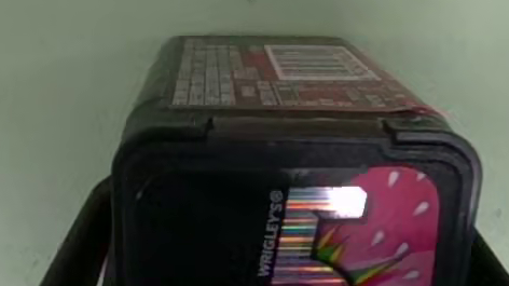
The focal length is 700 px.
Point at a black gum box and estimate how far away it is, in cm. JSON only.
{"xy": [298, 175], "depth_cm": 8.7}
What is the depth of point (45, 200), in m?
0.175
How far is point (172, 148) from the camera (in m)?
0.086
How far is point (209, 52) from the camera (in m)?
0.136
